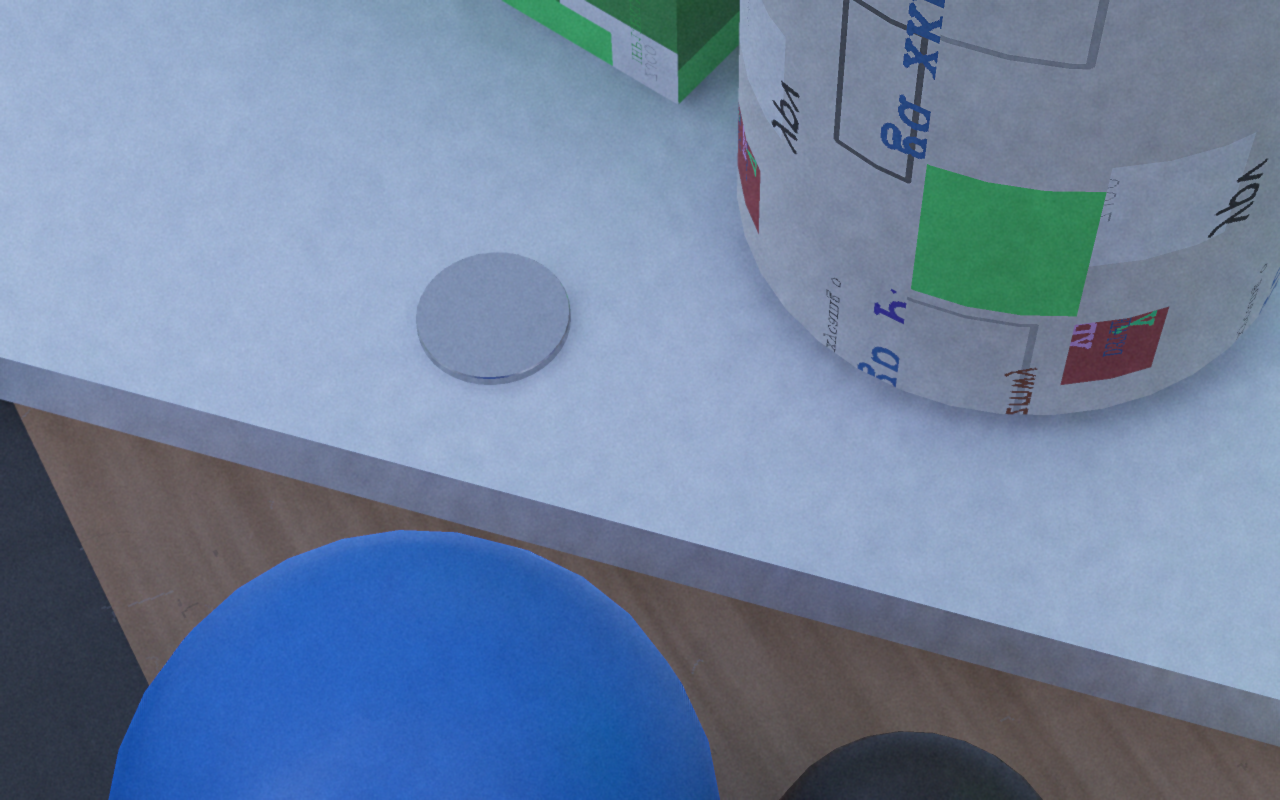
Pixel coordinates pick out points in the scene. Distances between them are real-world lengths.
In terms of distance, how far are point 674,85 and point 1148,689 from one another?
4.69 inches

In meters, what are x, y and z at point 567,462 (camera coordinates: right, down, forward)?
(-0.010, 0.009, 0.317)

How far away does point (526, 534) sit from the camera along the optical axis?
32.4 cm

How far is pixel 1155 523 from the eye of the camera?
0.309 m

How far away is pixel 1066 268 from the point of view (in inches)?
11.14

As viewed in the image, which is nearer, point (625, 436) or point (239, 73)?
point (625, 436)

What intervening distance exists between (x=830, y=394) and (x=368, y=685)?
4.32 inches

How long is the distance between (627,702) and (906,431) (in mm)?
89

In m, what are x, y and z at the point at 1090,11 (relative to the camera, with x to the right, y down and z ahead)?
(0.050, -0.043, 0.243)

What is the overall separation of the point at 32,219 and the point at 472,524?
8.6 cm

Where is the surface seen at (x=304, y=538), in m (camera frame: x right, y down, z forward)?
(-0.050, 0.020, 0.327)

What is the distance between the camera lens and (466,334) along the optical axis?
32.7 centimetres

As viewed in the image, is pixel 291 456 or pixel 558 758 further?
pixel 291 456

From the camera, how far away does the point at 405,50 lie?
1.183ft

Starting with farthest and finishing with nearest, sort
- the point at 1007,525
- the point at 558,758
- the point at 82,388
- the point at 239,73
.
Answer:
the point at 239,73 → the point at 82,388 → the point at 1007,525 → the point at 558,758

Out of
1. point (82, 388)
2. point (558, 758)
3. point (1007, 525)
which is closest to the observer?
point (558, 758)

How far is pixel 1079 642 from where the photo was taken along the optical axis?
11.79 inches

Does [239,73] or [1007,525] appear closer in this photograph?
[1007,525]

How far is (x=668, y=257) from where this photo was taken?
0.336m

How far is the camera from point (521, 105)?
0.354 m

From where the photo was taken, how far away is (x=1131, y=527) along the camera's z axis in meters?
0.309

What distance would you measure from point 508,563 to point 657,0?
115 mm

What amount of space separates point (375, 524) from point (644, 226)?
61mm
